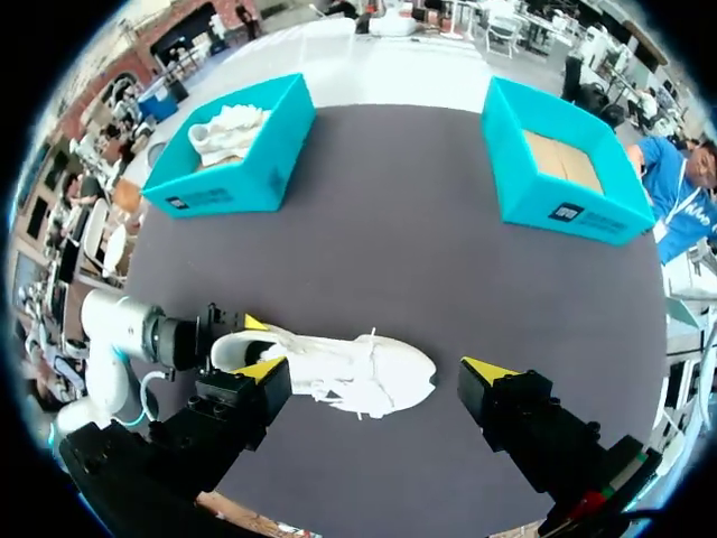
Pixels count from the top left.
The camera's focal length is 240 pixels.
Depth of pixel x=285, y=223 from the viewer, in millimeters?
401 millimeters

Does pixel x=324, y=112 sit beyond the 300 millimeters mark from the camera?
yes

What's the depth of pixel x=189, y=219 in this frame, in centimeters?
43.8 centimeters

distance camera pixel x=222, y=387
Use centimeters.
6.1 centimeters

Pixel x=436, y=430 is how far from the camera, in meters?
0.289 meters

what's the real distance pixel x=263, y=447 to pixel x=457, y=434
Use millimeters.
324 millimeters

